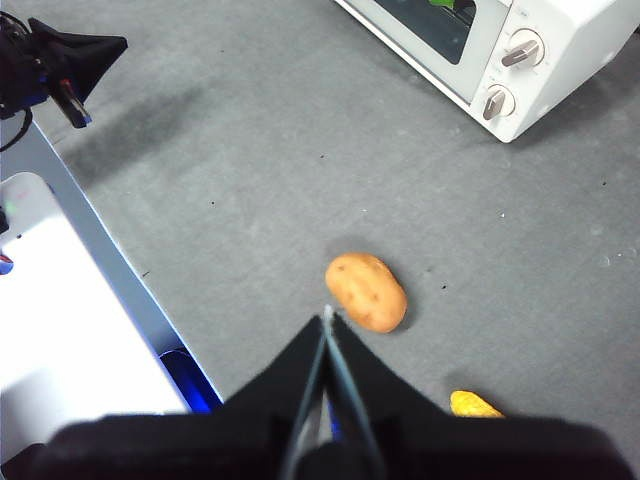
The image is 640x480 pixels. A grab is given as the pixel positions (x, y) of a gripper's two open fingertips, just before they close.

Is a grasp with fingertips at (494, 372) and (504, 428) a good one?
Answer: No

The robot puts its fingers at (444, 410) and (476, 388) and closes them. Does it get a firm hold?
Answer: Yes

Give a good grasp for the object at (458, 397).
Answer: [[465, 380], [469, 423]]

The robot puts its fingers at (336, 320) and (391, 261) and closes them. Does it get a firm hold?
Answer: Yes

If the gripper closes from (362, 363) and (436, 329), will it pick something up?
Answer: No

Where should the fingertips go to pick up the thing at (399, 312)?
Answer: [[334, 314], [397, 272]]

